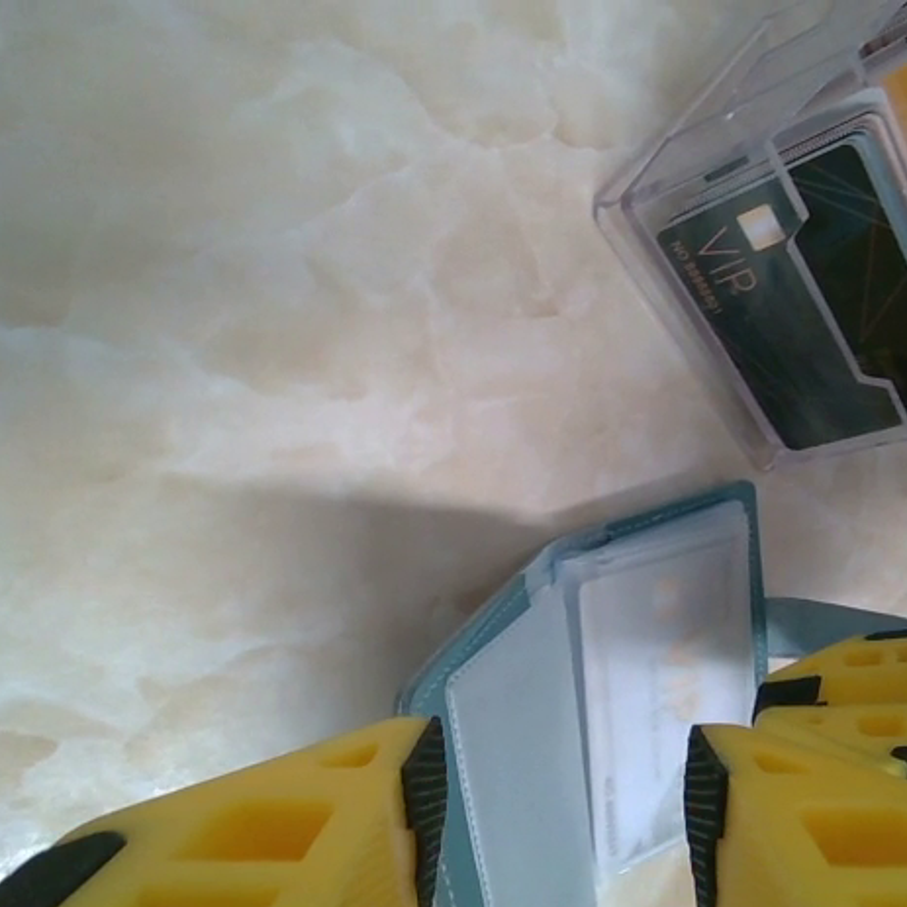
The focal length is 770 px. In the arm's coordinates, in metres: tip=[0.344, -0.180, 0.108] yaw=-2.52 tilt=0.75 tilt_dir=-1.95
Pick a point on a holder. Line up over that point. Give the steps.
Holder: pixel (614, 686)
Going straight down, the gripper lands at: (301, 604)
Offset right in the picture ~ 0.077 m
Offset up in the picture ~ -0.030 m
Picture right, in the arm's axes = (cos(yaw), sin(yaw)) = (cos(-2.52), sin(-2.52)) = (-0.813, -0.582)
Picture up, in the arm's axes = (-sin(yaw), cos(yaw)) = (0.582, -0.813)
Move = offset right * picture right + offset up * picture up = 0.077 * (-0.813, -0.582) + (-0.030) * (0.582, -0.813) = (-0.080, -0.020) m
Target = tip + move = (0.344, -0.180) + (-0.080, -0.020) = (0.264, -0.200) m
Length of the move = sqrt((-0.080)**2 + (-0.020)**2) = 0.082 m
Lined up before the move (within 0.02 m)? 0.082 >= 0.02, so no
